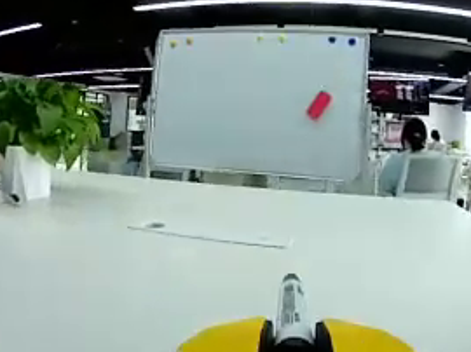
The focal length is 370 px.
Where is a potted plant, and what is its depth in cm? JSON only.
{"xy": [37, 122], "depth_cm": 67.3}
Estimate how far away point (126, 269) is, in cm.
42.6
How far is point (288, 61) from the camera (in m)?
1.427
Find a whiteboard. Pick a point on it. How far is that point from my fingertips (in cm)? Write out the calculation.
Where the fingertips would meet: pixel (310, 305), depth ≈ 12.8 cm
Whiteboard: pixel (236, 91), depth ≈ 146.9 cm
Forward = object depth - fingertip depth = 146.9 - 12.8 = 134.1 cm
Right of the fingertips ≈ -18.7 cm
Down from the fingertips ≈ -31.4 cm
Straight-line distance = √(forward² + right² + down²) = √(134.1² + (-18.7)² + (-31.4)²) = 139.0 cm
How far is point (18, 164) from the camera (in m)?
0.688
